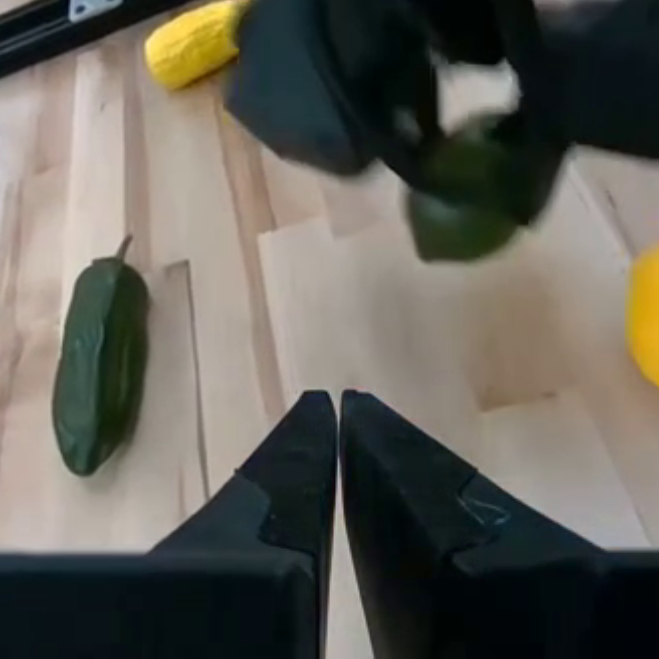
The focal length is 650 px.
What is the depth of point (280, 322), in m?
0.350
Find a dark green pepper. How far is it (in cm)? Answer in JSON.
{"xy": [99, 386], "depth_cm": 32.9}
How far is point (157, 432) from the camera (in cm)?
33.8
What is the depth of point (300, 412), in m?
0.095
